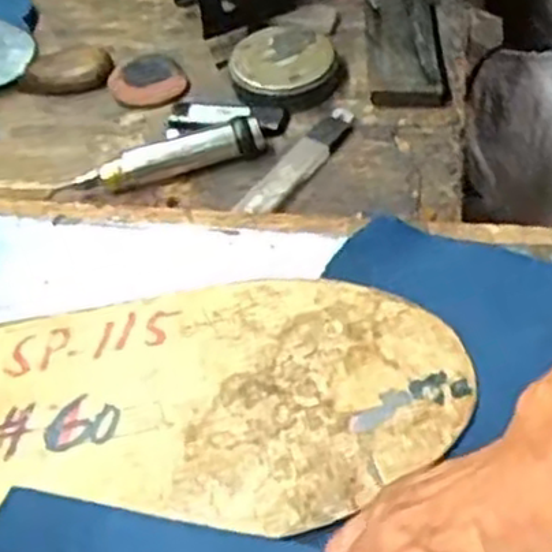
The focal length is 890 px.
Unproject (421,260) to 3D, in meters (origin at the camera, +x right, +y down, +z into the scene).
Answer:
(0.080, -0.009, 0.484)

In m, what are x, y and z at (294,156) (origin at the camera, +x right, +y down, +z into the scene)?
(0.012, -0.079, 0.581)

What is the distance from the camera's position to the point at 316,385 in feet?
1.463

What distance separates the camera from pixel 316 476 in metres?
0.419

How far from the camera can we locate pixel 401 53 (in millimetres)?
639

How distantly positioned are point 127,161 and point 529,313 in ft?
0.894

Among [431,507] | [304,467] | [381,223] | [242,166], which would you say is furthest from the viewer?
[242,166]

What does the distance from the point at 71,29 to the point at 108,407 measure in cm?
36.6

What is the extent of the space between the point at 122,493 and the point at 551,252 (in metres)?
0.251

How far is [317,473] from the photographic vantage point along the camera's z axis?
1.377ft

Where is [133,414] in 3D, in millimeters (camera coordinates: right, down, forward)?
(-69, 66, 450)

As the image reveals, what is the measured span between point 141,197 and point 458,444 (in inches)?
10.69

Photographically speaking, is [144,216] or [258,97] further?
[258,97]

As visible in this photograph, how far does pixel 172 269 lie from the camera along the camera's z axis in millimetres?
506

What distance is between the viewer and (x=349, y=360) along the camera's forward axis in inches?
17.81

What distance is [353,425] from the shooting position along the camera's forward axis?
1.412 ft

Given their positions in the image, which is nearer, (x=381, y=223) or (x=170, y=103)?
(x=381, y=223)

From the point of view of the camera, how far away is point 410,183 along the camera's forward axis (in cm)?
57.3

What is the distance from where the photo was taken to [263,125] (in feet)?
1.995

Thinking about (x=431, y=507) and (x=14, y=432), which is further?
(x=14, y=432)

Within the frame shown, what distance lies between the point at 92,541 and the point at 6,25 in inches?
16.68

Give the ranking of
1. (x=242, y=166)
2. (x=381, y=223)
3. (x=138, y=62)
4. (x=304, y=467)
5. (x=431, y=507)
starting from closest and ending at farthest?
(x=431, y=507) < (x=304, y=467) < (x=381, y=223) < (x=242, y=166) < (x=138, y=62)

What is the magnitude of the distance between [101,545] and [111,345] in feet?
0.348
